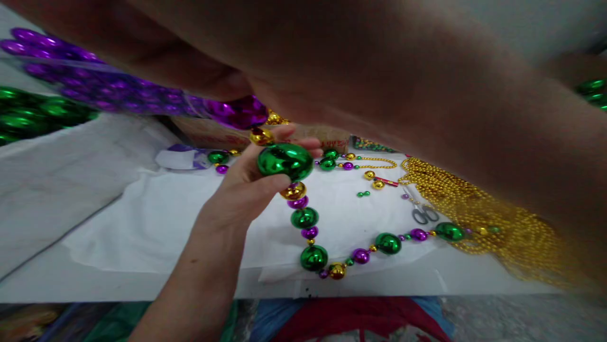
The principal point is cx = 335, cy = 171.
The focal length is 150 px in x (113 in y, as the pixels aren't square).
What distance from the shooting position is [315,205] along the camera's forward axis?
444 millimetres

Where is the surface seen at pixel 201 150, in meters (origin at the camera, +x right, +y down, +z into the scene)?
(-0.436, -0.089, 0.497)

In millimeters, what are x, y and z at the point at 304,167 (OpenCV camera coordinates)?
(-32, -5, 160)

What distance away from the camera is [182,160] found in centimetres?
45.6

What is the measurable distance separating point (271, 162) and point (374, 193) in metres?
0.390

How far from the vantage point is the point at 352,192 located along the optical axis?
47.0cm

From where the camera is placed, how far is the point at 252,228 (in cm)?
36.9

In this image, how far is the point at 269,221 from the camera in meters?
0.380

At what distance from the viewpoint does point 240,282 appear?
1.004ft

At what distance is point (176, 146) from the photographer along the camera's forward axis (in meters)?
0.504

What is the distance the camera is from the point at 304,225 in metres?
0.302

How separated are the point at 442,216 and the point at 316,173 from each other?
1.317ft

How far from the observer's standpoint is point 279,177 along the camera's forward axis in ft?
0.415

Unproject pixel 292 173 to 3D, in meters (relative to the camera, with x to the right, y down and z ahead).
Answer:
(-0.043, 0.004, 0.155)
